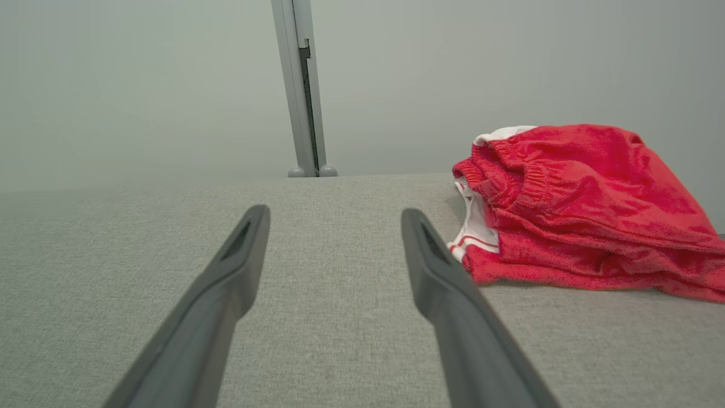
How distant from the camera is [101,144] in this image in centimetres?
72.1

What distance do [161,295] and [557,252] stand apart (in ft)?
0.989

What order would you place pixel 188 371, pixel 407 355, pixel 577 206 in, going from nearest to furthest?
pixel 188 371
pixel 407 355
pixel 577 206

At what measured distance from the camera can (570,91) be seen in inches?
25.01

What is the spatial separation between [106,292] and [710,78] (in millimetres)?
961

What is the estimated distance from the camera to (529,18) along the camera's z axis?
574mm

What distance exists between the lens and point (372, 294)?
0.812ft

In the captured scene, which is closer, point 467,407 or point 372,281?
point 467,407

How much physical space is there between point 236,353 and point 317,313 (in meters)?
0.058

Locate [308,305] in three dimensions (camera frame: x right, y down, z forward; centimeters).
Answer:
(-3.9, 7.2, 24.0)

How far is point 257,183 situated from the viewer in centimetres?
42.8

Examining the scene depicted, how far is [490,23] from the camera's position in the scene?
0.580 meters

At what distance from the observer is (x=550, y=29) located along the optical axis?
1.912 ft

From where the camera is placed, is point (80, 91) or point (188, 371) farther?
point (80, 91)

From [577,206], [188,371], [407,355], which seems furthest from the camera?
[577,206]

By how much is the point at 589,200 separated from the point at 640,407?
126 mm

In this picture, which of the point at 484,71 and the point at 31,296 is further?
the point at 484,71

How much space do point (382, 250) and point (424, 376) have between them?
11.2cm

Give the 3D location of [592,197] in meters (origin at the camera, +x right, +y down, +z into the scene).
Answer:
(0.159, -0.005, 0.240)

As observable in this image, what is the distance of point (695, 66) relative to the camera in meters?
0.603

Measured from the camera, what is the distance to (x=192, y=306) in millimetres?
69

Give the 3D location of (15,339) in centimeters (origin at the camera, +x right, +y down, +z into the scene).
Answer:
(-25.2, 9.9, 21.8)

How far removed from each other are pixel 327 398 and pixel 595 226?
20.6 cm
